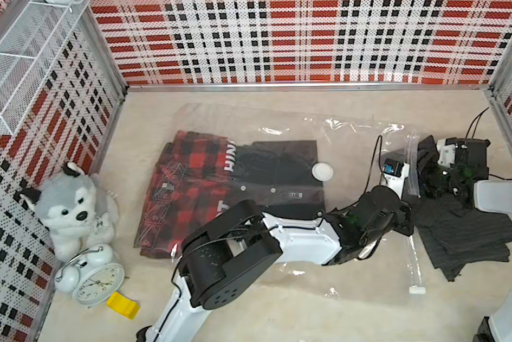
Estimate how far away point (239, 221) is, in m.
0.54
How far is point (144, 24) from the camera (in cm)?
111.2
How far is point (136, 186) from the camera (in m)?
1.01
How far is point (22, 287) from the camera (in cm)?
82.8
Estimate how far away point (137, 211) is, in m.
0.96
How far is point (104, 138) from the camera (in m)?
1.18
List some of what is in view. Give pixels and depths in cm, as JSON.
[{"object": "yellow small block", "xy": [129, 308], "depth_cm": 80.8}, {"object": "grey white husky plush", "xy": [78, 213], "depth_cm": 78.5}]
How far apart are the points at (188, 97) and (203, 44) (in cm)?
17.7
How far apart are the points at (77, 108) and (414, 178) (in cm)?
87.8
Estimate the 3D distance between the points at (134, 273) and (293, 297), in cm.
35.6
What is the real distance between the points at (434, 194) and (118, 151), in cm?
83.8
